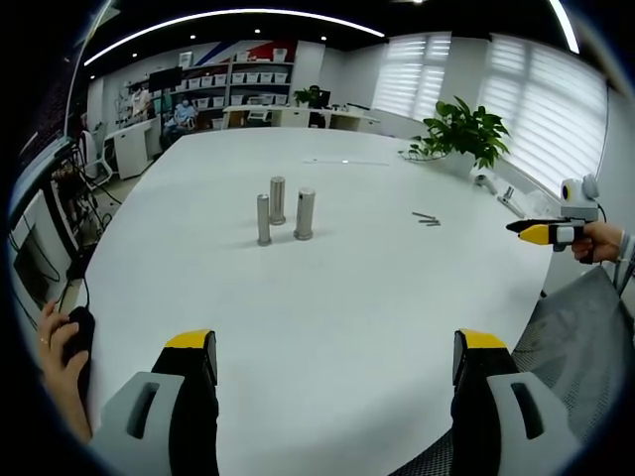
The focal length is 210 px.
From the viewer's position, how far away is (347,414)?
11.8 centimetres

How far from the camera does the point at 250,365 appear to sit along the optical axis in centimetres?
13.7

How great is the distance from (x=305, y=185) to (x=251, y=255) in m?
0.211

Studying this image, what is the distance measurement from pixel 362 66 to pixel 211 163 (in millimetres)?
5067

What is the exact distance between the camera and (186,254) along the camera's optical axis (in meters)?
0.211

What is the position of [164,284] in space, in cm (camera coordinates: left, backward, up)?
(18.3, -17.2, -4.6)

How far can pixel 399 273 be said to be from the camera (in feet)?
0.816

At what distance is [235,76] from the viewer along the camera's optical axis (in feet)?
10.674

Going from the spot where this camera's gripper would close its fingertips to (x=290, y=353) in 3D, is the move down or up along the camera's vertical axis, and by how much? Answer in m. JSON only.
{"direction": "down", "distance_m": 0.033}

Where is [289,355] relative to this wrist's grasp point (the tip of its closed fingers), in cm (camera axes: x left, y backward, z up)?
(3.9, -3.6, -3.4)

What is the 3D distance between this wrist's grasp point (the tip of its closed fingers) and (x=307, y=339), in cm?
6.2

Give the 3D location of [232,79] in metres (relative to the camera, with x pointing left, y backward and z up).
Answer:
(2.239, -3.271, 3.659)

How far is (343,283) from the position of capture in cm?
22.4

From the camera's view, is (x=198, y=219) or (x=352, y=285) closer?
(x=352, y=285)

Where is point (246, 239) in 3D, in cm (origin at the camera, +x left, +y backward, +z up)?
(10.9, -25.2, 0.4)

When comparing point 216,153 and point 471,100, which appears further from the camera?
point 471,100

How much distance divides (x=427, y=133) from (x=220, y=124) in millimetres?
4365

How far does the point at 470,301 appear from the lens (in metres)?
0.224

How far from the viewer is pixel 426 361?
0.159 m

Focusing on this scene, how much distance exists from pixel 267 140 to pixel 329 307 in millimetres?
694

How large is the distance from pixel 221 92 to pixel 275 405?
5.386m

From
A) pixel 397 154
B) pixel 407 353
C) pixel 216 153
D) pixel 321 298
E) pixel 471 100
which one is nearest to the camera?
pixel 407 353

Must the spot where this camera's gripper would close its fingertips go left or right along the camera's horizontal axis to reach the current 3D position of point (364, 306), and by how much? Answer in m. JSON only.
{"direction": "right", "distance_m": 0.029}

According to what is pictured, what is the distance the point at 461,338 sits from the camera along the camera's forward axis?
0.087m

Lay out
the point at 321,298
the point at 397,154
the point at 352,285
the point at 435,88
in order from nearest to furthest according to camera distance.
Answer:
the point at 321,298 → the point at 352,285 → the point at 397,154 → the point at 435,88

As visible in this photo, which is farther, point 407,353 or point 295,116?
point 295,116

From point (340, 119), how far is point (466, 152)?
331.4 centimetres
